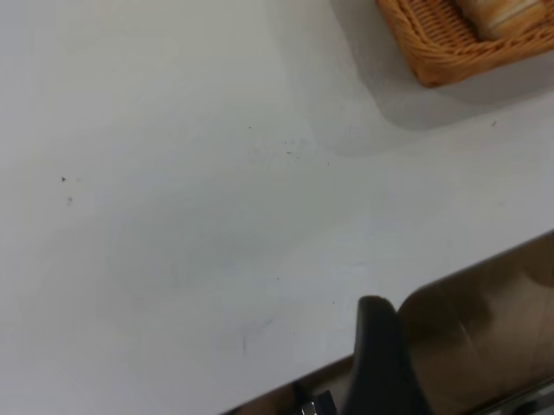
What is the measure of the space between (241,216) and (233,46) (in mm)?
169

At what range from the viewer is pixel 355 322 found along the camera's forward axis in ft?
0.361

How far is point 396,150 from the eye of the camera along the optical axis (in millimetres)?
438

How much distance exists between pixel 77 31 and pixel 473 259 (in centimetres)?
39.2

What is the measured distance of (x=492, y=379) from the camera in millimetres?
1004

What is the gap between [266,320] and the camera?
1.243 ft

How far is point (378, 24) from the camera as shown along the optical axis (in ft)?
1.615

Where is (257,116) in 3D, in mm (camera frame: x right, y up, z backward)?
(-21, 83, -451)

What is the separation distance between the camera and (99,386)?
0.361m

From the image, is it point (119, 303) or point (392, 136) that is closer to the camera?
point (119, 303)

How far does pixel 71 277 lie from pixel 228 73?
21.5 centimetres

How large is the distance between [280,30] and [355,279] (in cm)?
24.4

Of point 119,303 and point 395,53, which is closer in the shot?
point 119,303

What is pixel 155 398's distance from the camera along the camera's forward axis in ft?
1.172

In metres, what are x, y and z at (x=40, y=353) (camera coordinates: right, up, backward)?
(-0.167, -0.097, -0.370)

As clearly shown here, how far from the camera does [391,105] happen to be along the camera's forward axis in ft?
1.499

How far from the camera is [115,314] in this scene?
38.1 centimetres

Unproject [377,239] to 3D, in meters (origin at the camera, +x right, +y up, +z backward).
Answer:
(0.073, -0.020, -0.405)

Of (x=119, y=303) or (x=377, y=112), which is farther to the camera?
(x=377, y=112)

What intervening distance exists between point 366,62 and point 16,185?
31.1 cm

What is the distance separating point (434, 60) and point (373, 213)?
0.124m
